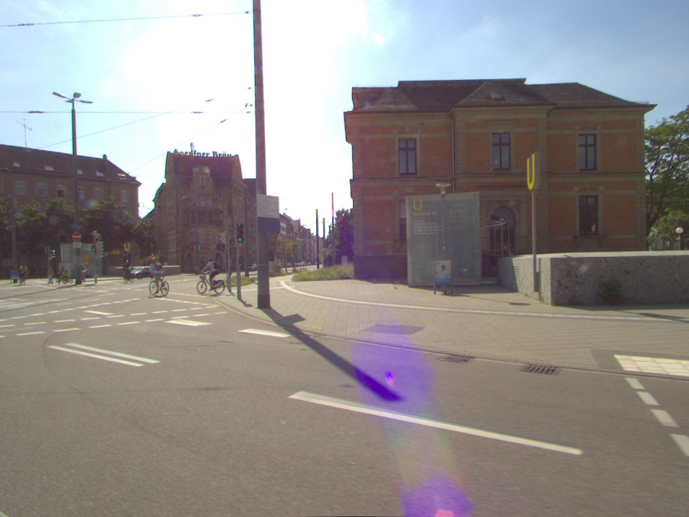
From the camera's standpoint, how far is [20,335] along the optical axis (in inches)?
363

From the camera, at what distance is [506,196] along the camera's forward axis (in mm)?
27846

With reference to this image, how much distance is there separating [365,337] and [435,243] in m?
11.8

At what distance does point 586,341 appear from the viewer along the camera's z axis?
7698 millimetres

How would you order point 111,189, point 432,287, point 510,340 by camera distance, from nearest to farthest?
point 510,340 → point 432,287 → point 111,189

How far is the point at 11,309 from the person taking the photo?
559 inches

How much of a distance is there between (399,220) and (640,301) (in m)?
18.4

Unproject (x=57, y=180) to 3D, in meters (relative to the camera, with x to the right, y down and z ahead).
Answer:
(-45.88, -11.98, 68.78)

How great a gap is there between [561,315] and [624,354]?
12.4 ft

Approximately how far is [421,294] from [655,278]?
303 inches

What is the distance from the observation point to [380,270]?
28.9 meters

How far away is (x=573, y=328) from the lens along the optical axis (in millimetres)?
8877

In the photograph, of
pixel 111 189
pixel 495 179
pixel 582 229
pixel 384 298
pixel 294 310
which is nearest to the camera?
pixel 294 310

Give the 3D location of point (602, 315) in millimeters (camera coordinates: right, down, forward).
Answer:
(6268, 1336, 10120)

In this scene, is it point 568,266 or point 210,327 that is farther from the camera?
point 568,266

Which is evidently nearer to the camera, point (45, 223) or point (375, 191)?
point (375, 191)

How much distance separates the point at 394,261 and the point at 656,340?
70.2 feet

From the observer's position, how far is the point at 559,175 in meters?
28.4

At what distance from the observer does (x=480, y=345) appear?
7.84 meters

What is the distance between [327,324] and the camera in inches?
423

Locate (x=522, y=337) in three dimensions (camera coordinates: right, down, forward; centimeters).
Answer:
(355, 151, 832)

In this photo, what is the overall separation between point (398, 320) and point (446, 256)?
9.66 meters

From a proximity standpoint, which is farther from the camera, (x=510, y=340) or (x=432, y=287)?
(x=432, y=287)
